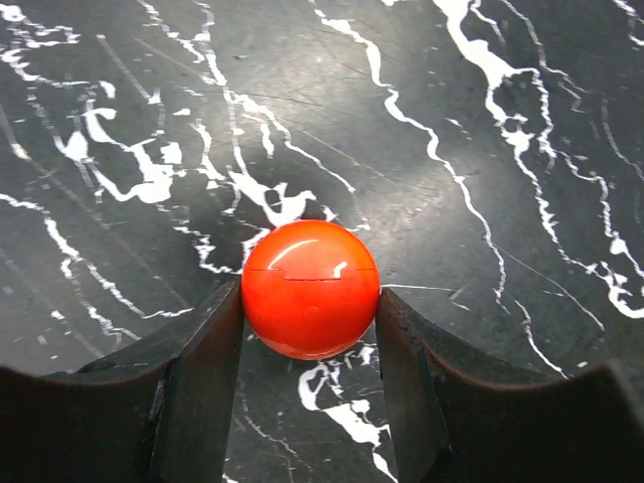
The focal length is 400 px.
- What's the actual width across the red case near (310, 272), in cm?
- about 4.8 centimeters
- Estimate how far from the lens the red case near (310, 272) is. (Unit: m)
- about 0.130 meters
